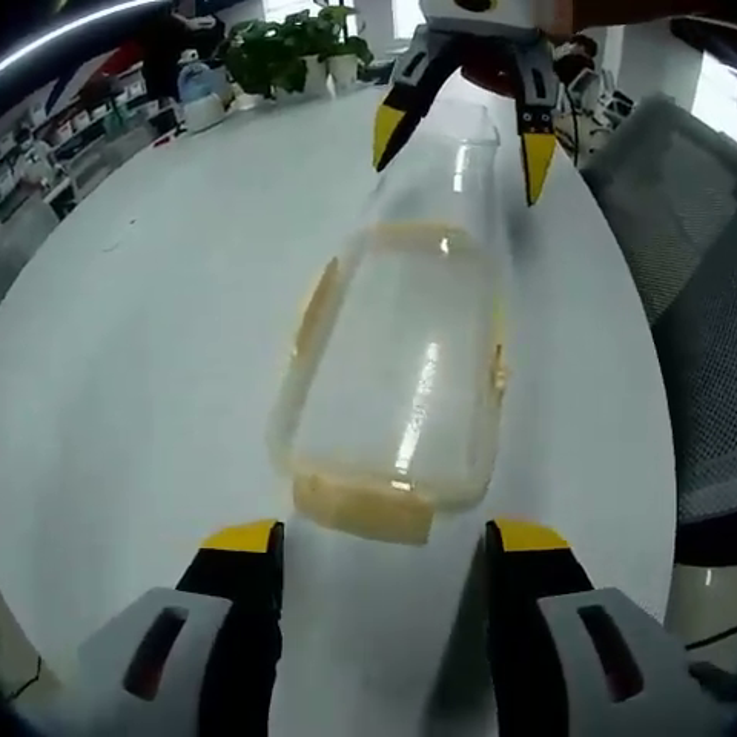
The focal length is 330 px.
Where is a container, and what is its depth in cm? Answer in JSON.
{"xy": [384, 423], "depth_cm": 16.1}
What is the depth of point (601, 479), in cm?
14.0
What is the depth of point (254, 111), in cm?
58.9
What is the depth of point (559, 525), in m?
0.130
